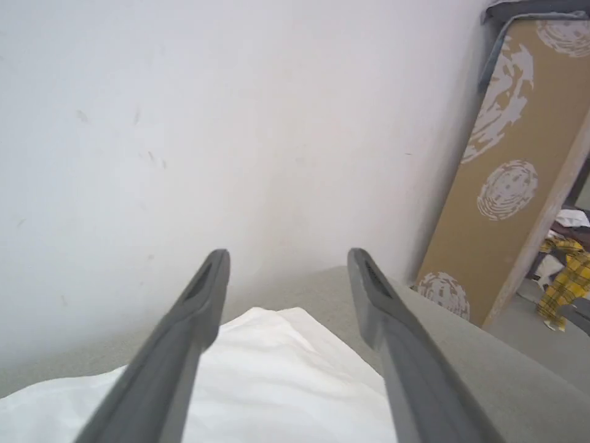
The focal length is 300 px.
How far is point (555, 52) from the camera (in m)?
0.76
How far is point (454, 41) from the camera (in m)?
0.81
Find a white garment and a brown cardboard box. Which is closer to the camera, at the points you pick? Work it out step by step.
White garment: at (286, 388), depth ≈ 32.1 cm
Brown cardboard box: at (560, 69), depth ≈ 75.4 cm
Compare the depths: 32.1 < 75.4
Closer: white garment
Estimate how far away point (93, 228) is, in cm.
42.6
